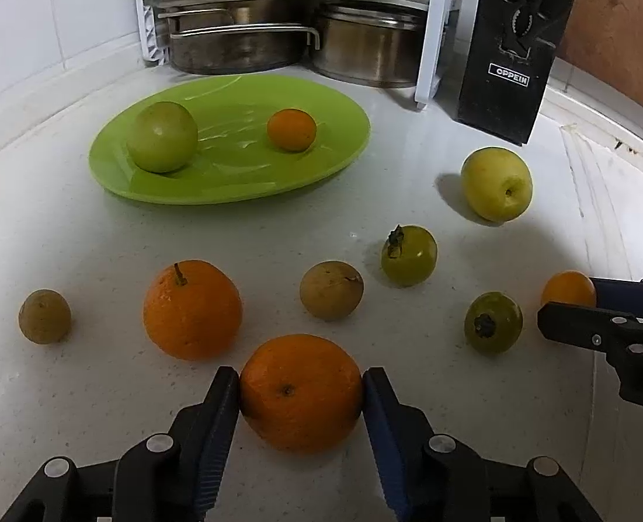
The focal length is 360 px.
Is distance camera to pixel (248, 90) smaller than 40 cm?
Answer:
yes
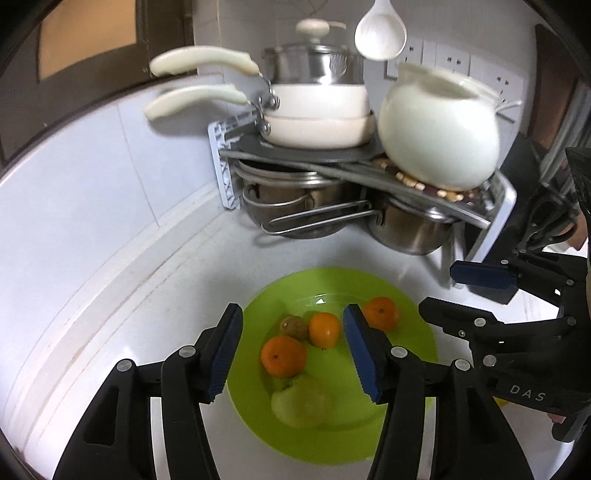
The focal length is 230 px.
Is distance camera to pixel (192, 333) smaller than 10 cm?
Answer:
no
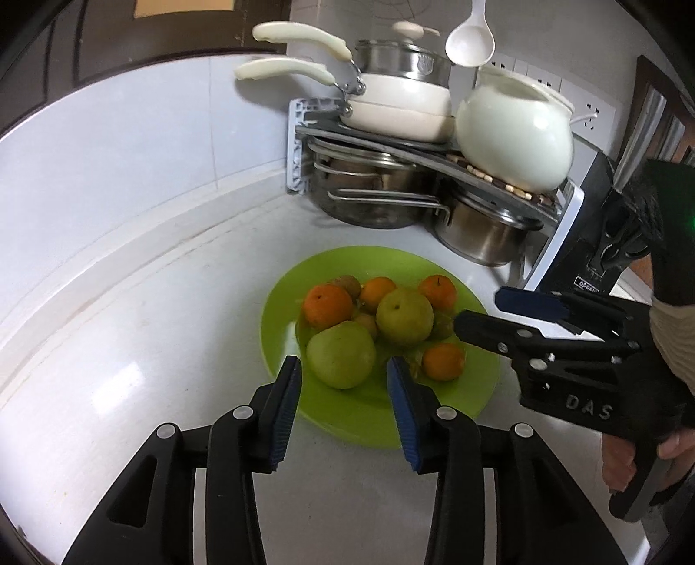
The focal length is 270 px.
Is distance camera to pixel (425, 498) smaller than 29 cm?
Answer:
yes
